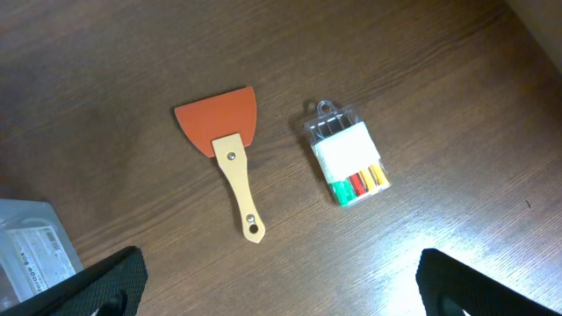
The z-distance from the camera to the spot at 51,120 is 349 millimeters.
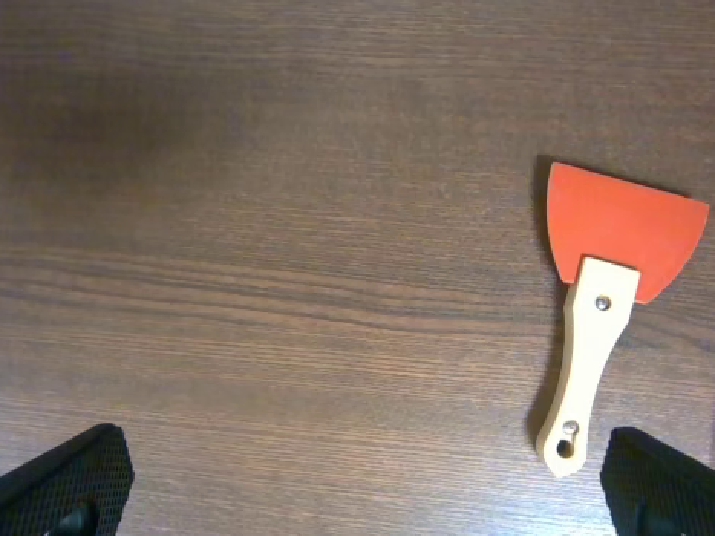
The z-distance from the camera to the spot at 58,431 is 319 millimeters.
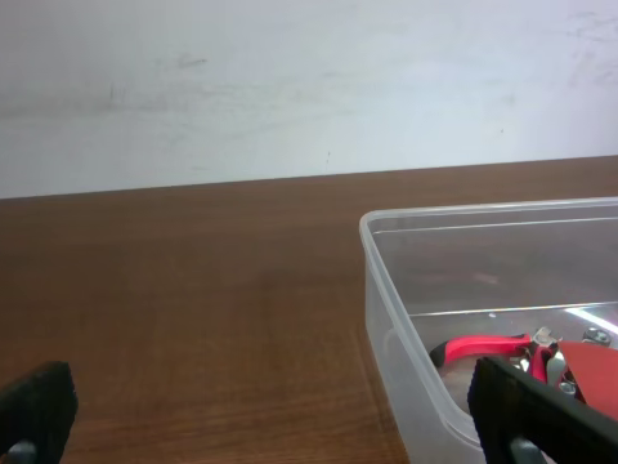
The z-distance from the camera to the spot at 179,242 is 470 millimeters.
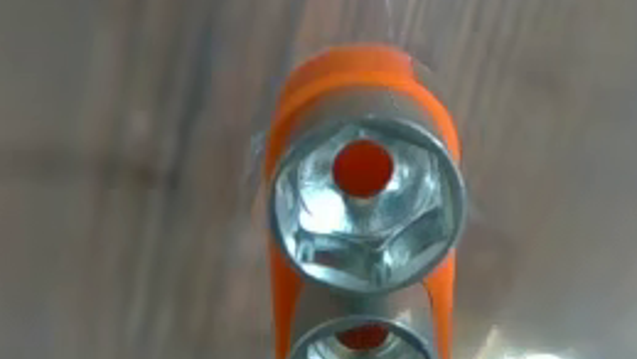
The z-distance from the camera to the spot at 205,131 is 127 millimeters.
